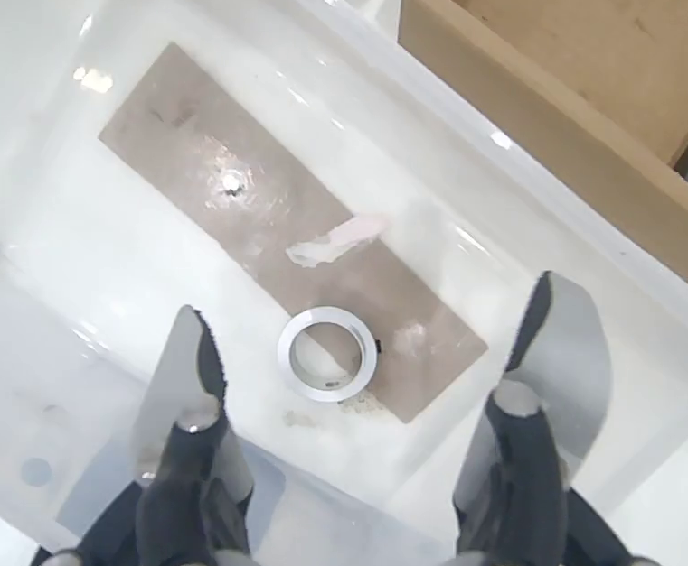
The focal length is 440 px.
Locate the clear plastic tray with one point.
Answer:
(414, 75)

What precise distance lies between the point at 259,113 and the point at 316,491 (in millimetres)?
200

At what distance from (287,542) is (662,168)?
219mm

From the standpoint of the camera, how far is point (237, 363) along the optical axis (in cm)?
22.9

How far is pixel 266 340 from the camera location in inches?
8.93

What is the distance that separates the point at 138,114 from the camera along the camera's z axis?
212 mm

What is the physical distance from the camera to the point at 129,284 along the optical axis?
0.741 ft

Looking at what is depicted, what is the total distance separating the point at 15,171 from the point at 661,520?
1.324 ft

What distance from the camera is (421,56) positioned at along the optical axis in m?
0.169

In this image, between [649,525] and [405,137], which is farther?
[649,525]

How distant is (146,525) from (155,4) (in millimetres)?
224

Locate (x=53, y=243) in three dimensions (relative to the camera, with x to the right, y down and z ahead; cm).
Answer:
(-15.0, -2.1, 22.4)

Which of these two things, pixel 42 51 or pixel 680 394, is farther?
pixel 42 51

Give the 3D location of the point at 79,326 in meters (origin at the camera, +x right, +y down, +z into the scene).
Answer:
(-0.142, 0.023, 0.231)

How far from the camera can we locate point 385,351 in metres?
0.224

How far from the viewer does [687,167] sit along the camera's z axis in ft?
0.633

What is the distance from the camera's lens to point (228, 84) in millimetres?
208

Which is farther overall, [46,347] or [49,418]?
[46,347]
